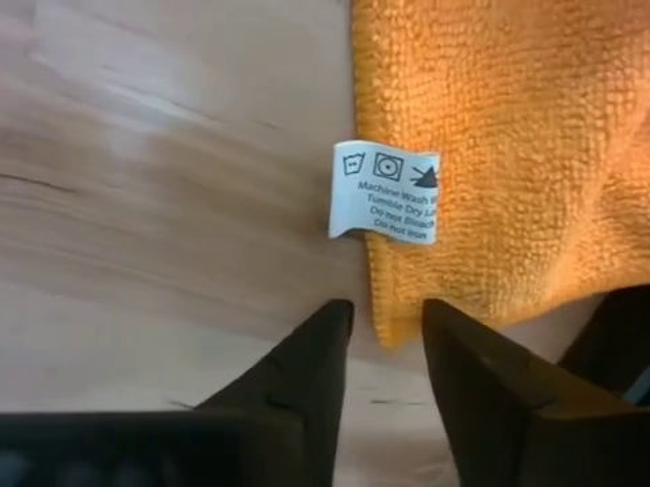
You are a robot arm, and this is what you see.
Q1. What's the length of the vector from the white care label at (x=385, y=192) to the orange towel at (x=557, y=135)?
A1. 3.4 cm

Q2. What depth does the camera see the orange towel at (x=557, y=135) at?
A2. 7.8 cm

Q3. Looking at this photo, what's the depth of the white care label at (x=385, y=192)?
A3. 7.7 cm

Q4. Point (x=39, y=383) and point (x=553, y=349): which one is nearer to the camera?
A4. Point (x=39, y=383)

